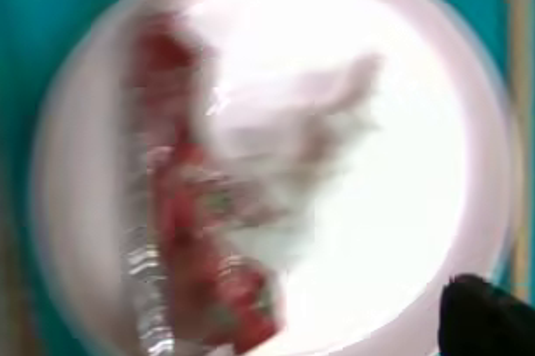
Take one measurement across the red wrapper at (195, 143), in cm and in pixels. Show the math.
True span: about 13.5 cm
Edges: (170, 13), (236, 353)
Apparent span = sqrt((236 - 170)^2 + (353 - 13)^2) = 346 px
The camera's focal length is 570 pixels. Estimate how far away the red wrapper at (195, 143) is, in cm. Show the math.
Depth = focal length * true span / apparent span = 570 * 13.5 / 346 = 22.2 cm
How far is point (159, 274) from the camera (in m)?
0.219
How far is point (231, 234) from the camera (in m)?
0.228
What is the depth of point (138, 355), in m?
0.223
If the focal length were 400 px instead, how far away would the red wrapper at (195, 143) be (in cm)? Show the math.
Depth = focal length * true span / apparent span = 400 * 13.5 / 346 = 15.6 cm
